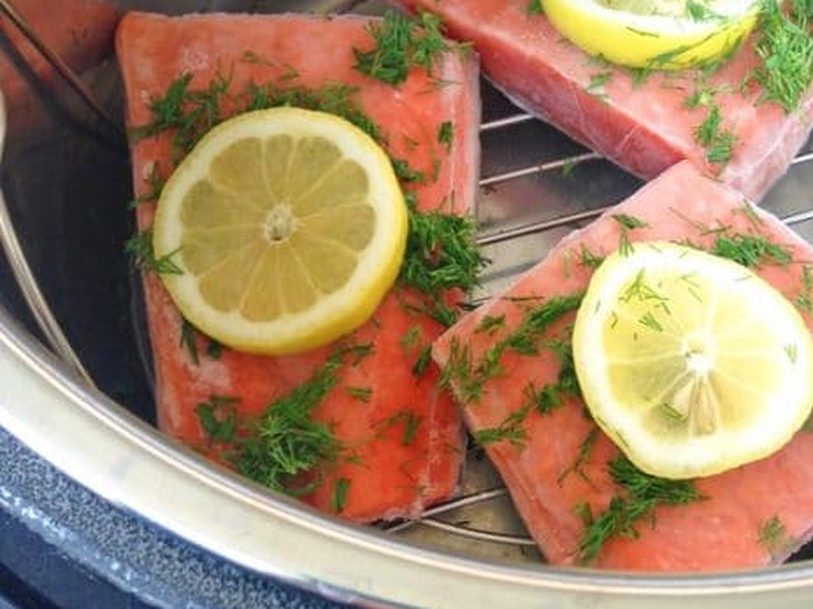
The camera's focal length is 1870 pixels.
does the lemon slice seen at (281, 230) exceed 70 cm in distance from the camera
No.
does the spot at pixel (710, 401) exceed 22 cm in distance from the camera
Yes.
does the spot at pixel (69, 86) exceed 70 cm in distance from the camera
No.
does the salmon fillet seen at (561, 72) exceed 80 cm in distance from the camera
No.
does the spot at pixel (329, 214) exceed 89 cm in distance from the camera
No.
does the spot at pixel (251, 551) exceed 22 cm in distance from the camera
Yes.
